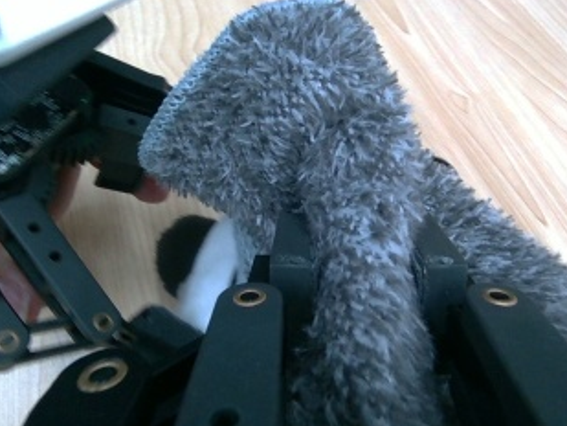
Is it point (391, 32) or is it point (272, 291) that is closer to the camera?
point (272, 291)

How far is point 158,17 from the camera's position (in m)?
0.317

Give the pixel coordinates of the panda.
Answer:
(199, 261)

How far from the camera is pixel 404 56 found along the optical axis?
0.947 ft

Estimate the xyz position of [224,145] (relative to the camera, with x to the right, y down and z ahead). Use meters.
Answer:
(-0.014, -0.017, 0.101)

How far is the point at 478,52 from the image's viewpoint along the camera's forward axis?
0.287 meters

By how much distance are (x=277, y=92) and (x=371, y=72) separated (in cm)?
2.3

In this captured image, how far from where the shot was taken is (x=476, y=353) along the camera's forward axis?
62 mm

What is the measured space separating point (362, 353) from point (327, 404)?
1.1 cm

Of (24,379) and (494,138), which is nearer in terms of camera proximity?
(24,379)

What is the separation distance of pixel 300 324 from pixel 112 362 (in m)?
0.034

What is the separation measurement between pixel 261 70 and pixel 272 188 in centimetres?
2.8

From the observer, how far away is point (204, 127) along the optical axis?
0.101 metres

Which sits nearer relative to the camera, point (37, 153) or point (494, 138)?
point (37, 153)

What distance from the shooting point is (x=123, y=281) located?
225 millimetres

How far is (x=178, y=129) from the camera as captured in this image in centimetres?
10.3

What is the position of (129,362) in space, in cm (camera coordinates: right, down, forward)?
(-2.3, 2.3, 6.2)

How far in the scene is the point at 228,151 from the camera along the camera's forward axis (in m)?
0.101
